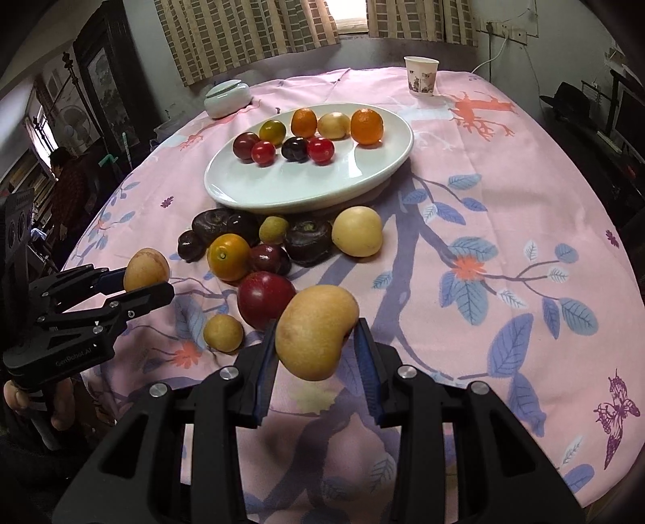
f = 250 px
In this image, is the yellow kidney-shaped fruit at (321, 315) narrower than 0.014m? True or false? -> false
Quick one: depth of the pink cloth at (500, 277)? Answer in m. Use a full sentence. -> Measured from the camera, the pink cloth at (500, 277) is 0.146m away.
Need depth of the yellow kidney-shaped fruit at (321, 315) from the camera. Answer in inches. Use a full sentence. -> From the viewpoint of this photo, the yellow kidney-shaped fruit at (321, 315) is 3.7in away.
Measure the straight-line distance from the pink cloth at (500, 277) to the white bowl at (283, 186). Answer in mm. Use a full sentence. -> The 3D distance between the pink cloth at (500, 277) and the white bowl at (283, 186) comes to 227mm.
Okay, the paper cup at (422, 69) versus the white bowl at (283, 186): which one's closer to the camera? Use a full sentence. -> From the camera's viewpoint, the closer of the paper cup at (422, 69) and the white bowl at (283, 186) is the white bowl.
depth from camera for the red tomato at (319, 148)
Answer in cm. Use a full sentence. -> The red tomato at (319, 148) has a depth from the camera of 25.4cm.
